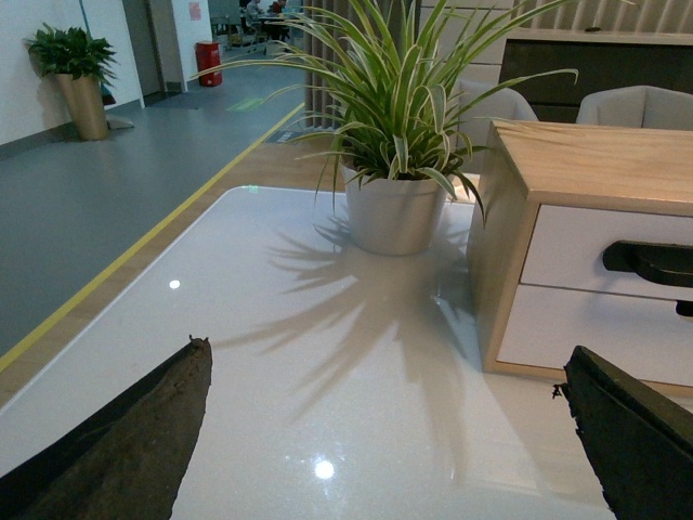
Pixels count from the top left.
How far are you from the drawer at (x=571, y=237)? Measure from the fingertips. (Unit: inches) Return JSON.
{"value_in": 13.0}

